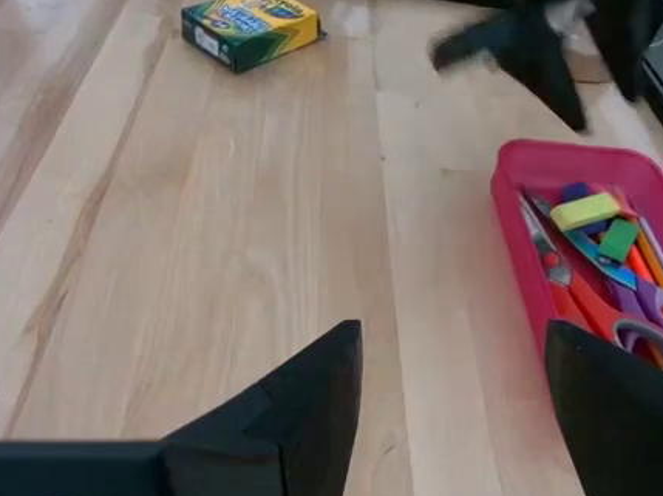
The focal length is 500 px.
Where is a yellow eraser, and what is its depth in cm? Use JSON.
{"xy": [575, 214], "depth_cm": 37.1}
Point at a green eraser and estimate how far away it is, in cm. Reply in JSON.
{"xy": [620, 237], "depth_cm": 36.4}
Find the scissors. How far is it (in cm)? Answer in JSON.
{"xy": [643, 298], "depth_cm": 33.2}
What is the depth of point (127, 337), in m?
0.268
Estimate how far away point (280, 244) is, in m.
0.327
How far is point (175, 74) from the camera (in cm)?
41.7
